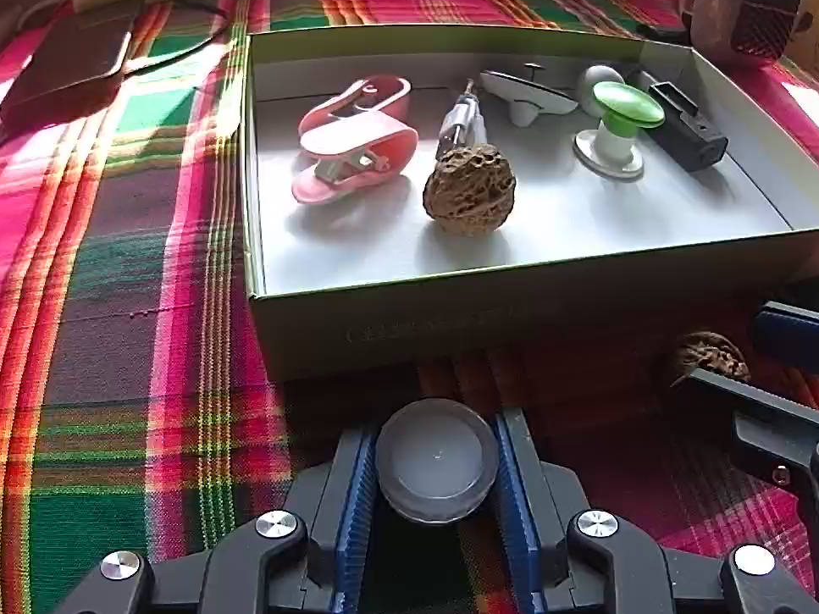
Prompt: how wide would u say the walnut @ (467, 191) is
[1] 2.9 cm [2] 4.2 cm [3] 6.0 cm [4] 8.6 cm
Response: 1

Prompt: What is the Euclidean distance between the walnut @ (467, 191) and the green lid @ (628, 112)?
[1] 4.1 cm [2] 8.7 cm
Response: 2

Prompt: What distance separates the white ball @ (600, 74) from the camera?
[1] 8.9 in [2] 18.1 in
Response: 1

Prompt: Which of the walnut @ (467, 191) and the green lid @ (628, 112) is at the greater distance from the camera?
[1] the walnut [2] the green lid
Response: 2

